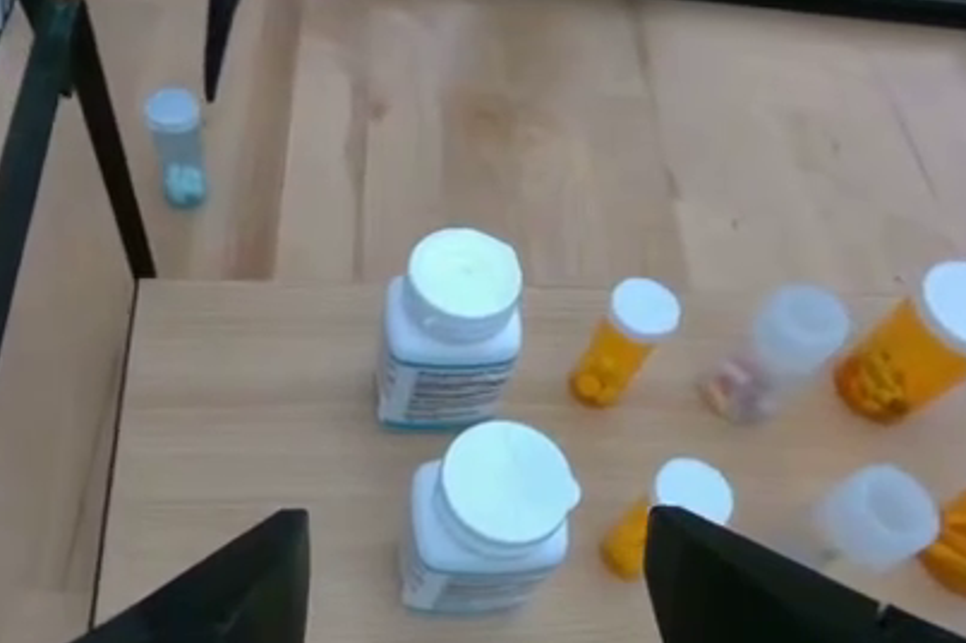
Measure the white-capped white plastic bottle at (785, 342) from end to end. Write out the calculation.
Actual span ≈ 6.7 cm
Endpoints: (716, 412), (831, 296)
Apparent span = √((831 − 716)² + (412 − 296)²) = 163 px
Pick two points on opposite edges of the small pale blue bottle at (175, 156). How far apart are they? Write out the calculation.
Actual span ≈ 6.4 cm
Endpoints: (170, 87), (179, 207)
Apparent span = √((179 − 170)² + (207 − 87)²) = 120 px
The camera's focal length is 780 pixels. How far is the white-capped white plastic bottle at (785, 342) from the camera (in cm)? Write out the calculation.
Distance = focal length × actual span ÷ apparent span = 780 × 6.7 ÷ 163 = 32.1 cm
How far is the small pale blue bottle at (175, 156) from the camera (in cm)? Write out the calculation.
Distance = focal length × actual span ÷ apparent span = 780 × 6.4 ÷ 120 = 41.6 cm
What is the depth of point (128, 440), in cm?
30.8
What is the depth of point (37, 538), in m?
0.330
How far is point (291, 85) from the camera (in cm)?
48.7
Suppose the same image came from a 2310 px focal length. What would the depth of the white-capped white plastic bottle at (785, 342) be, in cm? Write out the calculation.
Distance = focal length × actual span ÷ apparent span = 2310 × 6.7 ÷ 163 = 95.0 cm
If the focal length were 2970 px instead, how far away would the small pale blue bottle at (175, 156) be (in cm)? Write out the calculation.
Distance = focal length × actual span ÷ apparent span = 2970 × 6.4 ÷ 120 = 158.4 cm
